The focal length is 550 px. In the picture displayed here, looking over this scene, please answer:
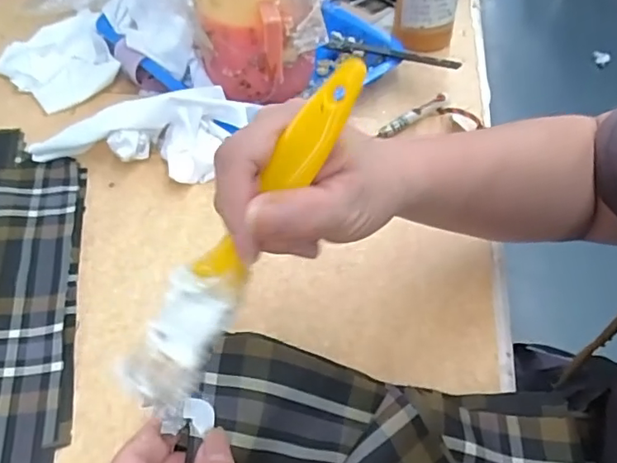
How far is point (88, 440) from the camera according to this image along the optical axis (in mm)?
333

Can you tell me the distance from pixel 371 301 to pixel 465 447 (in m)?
0.124

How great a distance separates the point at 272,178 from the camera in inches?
8.79

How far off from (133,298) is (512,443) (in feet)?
0.870

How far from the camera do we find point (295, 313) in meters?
0.380

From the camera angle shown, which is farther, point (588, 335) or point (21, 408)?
point (588, 335)

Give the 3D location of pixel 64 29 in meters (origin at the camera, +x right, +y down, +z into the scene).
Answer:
(-0.255, -0.211, 0.576)

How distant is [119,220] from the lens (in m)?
0.449

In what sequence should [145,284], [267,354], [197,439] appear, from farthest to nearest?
1. [145,284]
2. [267,354]
3. [197,439]

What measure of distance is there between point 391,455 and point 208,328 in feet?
0.356

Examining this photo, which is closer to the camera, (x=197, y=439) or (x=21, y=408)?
(x=197, y=439)

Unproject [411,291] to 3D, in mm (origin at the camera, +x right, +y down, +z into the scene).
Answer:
(74, 43, 399)

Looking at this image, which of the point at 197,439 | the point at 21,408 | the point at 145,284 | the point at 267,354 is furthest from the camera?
the point at 145,284

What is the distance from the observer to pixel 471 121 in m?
0.496

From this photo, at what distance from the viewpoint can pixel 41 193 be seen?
457mm

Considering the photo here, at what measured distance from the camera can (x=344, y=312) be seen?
1.265 feet

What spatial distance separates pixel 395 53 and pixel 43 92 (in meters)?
0.345

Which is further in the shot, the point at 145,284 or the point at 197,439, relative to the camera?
the point at 145,284

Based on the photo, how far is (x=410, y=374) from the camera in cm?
36.2

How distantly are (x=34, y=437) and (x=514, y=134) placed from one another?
34.6cm

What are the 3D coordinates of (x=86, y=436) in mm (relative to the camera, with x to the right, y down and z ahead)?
(-135, 124, 335)

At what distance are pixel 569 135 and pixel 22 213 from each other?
0.406 metres

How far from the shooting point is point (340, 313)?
38.5 centimetres
